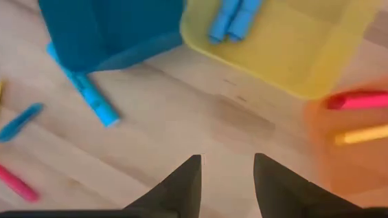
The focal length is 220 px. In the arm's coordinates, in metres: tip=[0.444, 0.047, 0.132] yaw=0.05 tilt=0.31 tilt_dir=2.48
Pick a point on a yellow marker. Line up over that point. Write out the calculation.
Yellow marker: at (381, 131)
Spot straight below the gripper: (247, 122)
Gap right in the image ≈ 0.125 m
Gap up in the image ≈ -0.001 m
Image right, in the arm's axes = (cos(yaw), sin(yaw)) = (cos(0.05), sin(0.05)) = (0.999, 0.050)
Image up, in the arm's axes = (-sin(yaw), cos(yaw)) = (-0.050, 0.999)
Move = gap right * image right + gap up * image up = 0.125 * (0.999, 0.050) + (-0.001) * (-0.050, 0.999) = (0.125, 0.005) m
Target = tip + move = (0.444, 0.047) + (0.125, 0.005) = (0.569, 0.052) m
Distance to move = sqrt(0.125^2 + 0.005^2) = 0.125 m
Lined up to begin with (within 0.02 m)? 0.125 >= 0.02, so no
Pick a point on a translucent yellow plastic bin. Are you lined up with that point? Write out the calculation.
Translucent yellow plastic bin: at (291, 47)
Spot straight below the gripper: (247, 122)
Gap right in the image ≈ 0.042 m
Gap up in the image ≈ 0.078 m
Image right, in the arm's axes = (cos(yaw), sin(yaw)) = (cos(0.05), sin(0.05)) = (0.999, 0.050)
Image up, in the arm's axes = (-sin(yaw), cos(yaw)) = (-0.050, 0.999)
Move = gap right * image right + gap up * image up = 0.042 * (0.999, 0.050) + 0.078 * (-0.050, 0.999) = (0.038, 0.080) m
Target = tip + move = (0.444, 0.047) + (0.038, 0.080) = (0.482, 0.127) m
Distance to move = sqrt(0.038^2 + 0.080^2) = 0.089 m
Lined up (within 0.02 m)? 0.089 >= 0.02, so no
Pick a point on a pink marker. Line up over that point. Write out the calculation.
Pink marker: at (378, 101)
Spot straight below the gripper: (247, 122)
Gap right in the image ≈ 0.120 m
Gap up in the image ≈ 0.026 m
Image right, in the arm's axes = (cos(yaw), sin(yaw)) = (cos(0.05), sin(0.05)) = (0.999, 0.050)
Image up, in the arm's axes = (-sin(yaw), cos(yaw)) = (-0.050, 0.999)
Move = gap right * image right + gap up * image up = 0.120 * (0.999, 0.050) + 0.026 * (-0.050, 0.999) = (0.119, 0.032) m
Target = tip + move = (0.444, 0.047) + (0.119, 0.032) = (0.563, 0.079) m
Distance to move = sqrt(0.119^2 + 0.032^2) = 0.123 m
Lined up to begin with (within 0.02 m)? 0.123 >= 0.02, so no
